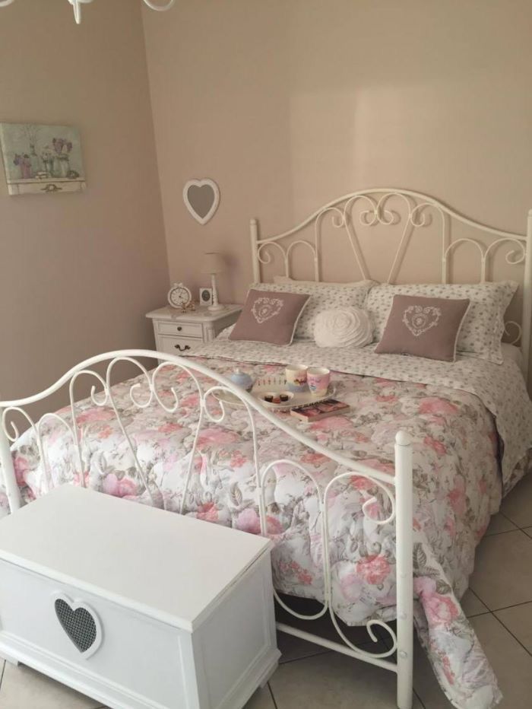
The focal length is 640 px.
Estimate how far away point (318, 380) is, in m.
2.410
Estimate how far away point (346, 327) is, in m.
3.100
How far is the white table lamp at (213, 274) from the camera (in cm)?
393.2
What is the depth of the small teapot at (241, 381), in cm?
255.3
